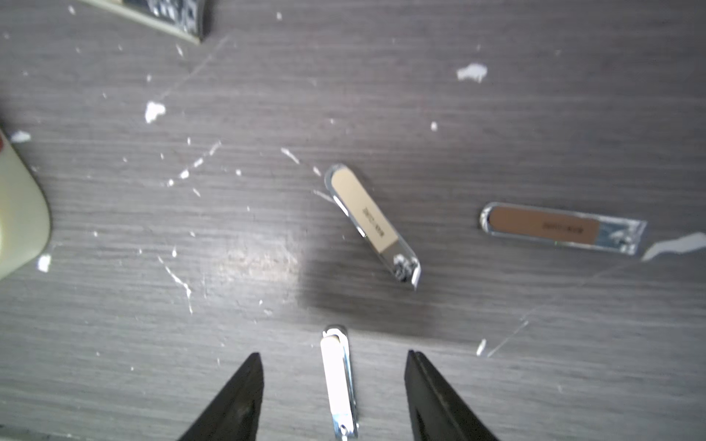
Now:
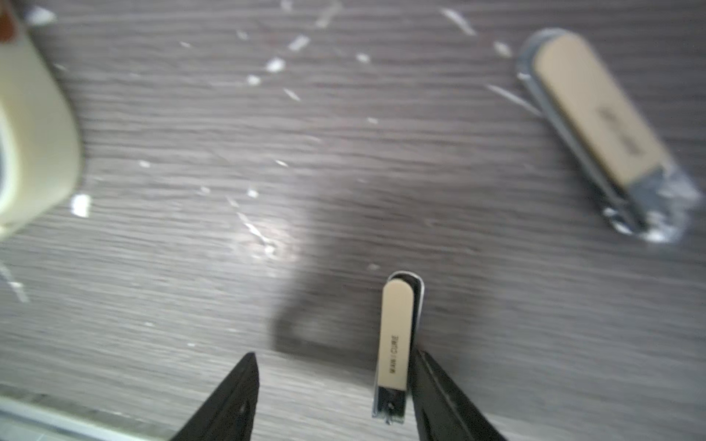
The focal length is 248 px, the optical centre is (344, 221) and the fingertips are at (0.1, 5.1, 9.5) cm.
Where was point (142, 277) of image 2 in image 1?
[93, 316]
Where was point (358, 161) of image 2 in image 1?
[242, 233]
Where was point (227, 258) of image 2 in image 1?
[158, 299]
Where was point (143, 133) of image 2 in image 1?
[95, 213]
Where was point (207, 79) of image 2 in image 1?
[140, 181]
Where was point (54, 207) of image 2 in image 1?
[25, 264]
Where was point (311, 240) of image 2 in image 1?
[217, 285]
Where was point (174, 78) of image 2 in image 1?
[117, 179]
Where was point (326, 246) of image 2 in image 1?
[227, 288]
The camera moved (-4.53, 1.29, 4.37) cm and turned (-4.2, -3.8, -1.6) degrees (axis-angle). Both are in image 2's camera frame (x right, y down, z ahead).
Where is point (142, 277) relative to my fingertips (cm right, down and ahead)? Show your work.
Match in image 1: (93, 316)
Lens distortion: small
Corrected for the turn = (93, 316) rotated by (4.2, 3.8, 1.6) degrees = (127, 285)
Shift in x = 127 − 142 = -15 px
Pixels from centre = 127 − 344 = -217 px
Depth = (focal length × move right − pixels from centre × move ahead) / shift = (248 × (-4.53) − (-217) × 4.37) / (-15) = (-1123.44 − (-948.29)) / (-15) = -175.15 / (-15) = 11.7 cm
Right of the camera ≈ -9.6 cm
Down from the camera ≈ 2.4 cm
From the fingertips = (right, down, depth) − fingertips = (-9.6, 2.4, 11.7) − (0.1, 5.1, 9.5) = (-9.7, -2.7, 2.2) cm
Is that point where the fingertips would close? no
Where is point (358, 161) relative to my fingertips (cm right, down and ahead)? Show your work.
Match in image 1: (242, 233)
Lens distortion: small
Corrected for the turn = (242, 233) rotated by (4.2, 3.8, 1.6) degrees = (261, 212)
Shift in x = 261 − 358 = -97 px
Pixels from centre = 261 − 344 = -83 px
Depth = (focal length × move right − pixels from centre × move ahead) / shift = (248 × (-4.53) − (-83) × 4.37) / (-97) = (-1123.44 − (-362.71)) / (-97) = -760.73 / (-97) = 7.8 cm
Right of the camera ≈ 0.4 cm
Down from the camera ≈ -1.7 cm
From the fingertips = (right, down, depth) − fingertips = (0.4, -1.7, 7.8) − (0.1, 5.1, 9.5) = (0.3, -6.8, -1.7) cm
Is that point where the fingertips would close? no
